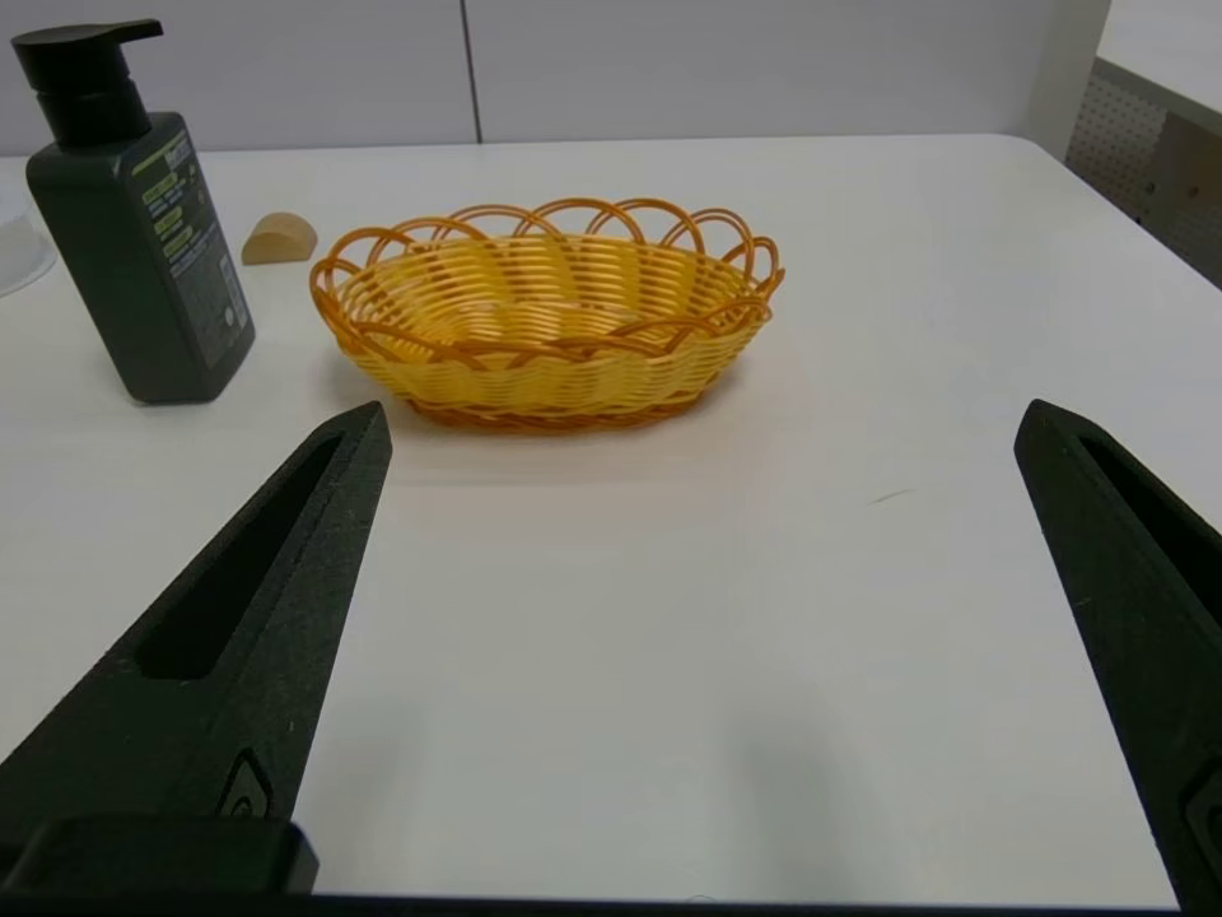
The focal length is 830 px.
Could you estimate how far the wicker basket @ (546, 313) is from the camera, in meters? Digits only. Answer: 0.356
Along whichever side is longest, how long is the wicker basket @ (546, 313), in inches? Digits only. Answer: 6.2
